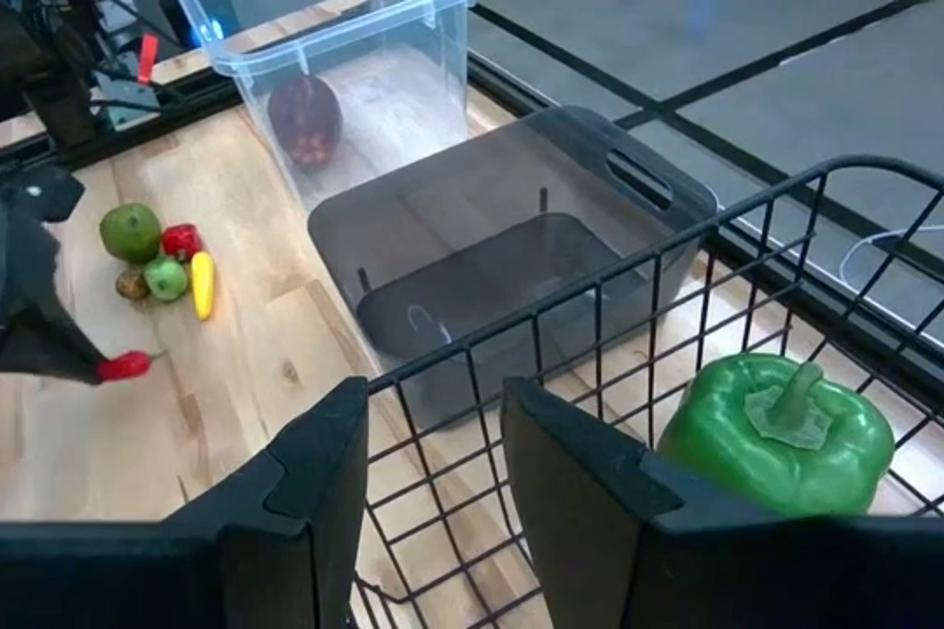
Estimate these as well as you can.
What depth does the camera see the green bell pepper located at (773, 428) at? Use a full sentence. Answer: From the lens, the green bell pepper located at (773, 428) is about 0.214 meters away.
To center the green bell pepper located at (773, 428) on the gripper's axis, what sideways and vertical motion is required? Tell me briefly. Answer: The gripper should go 0.133 meters right and 0.061 meters down.
